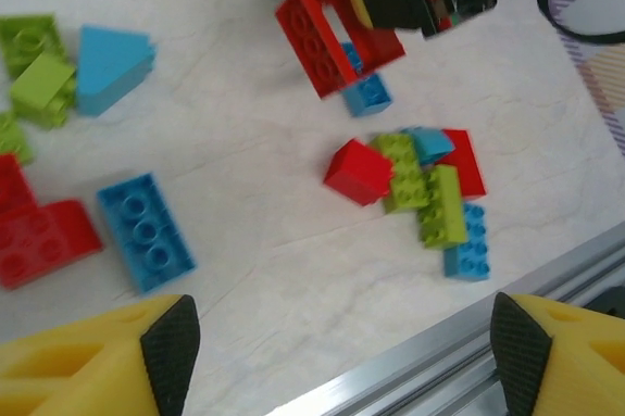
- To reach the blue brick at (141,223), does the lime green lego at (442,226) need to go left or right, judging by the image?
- left
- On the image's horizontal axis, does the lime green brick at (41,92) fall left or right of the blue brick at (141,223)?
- left
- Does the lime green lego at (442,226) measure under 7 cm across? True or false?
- true
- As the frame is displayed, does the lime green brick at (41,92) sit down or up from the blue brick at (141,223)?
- up
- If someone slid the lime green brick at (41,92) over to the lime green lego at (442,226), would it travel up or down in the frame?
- down
